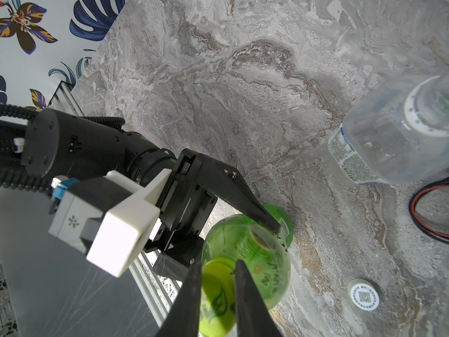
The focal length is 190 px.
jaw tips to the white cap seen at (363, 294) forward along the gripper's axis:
0.08m
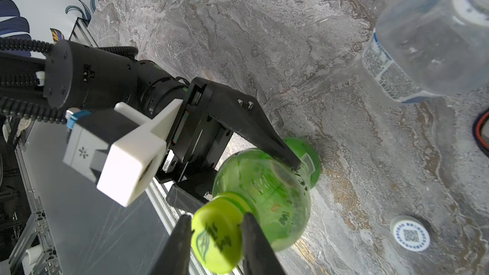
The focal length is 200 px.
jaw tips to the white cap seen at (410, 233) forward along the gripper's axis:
0.08m
